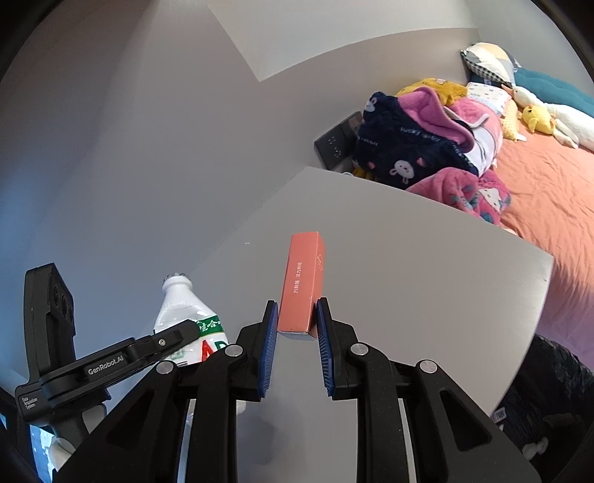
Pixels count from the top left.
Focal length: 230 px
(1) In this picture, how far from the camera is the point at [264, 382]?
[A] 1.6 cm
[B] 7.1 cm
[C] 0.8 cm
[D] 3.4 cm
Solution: [B] 7.1 cm
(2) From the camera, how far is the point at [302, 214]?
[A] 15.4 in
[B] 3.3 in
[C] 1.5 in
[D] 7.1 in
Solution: [A] 15.4 in
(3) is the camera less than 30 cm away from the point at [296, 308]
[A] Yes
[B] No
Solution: [A] Yes
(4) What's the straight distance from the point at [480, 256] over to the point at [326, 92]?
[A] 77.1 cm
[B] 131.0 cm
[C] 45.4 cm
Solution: [C] 45.4 cm
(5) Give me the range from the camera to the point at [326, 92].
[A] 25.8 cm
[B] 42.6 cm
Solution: [B] 42.6 cm
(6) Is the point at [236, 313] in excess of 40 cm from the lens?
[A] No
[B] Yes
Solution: [A] No
